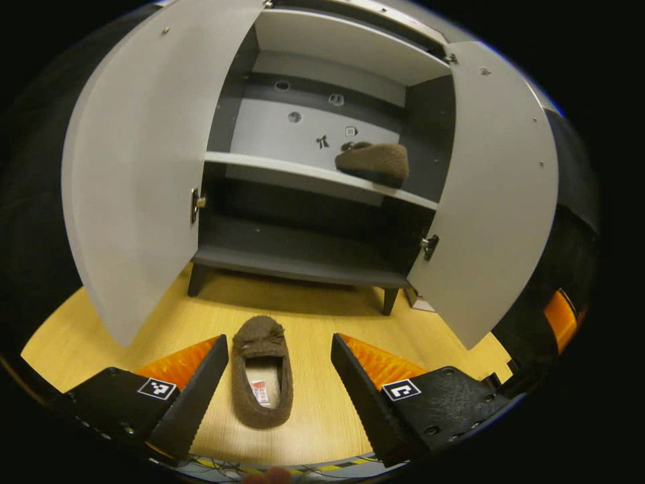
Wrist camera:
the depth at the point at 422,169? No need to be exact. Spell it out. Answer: Forty-eight centimetres
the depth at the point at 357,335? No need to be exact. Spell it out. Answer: Forty-one centimetres
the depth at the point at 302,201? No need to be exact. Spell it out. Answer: Sixty centimetres
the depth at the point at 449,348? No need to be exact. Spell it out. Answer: Forty-two centimetres
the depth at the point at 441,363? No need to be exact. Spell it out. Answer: Thirty-seven centimetres
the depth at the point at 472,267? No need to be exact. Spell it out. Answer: Thirty centimetres
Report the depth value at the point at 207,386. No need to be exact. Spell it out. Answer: Eight centimetres
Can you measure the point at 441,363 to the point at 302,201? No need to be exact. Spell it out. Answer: Sixty-one centimetres
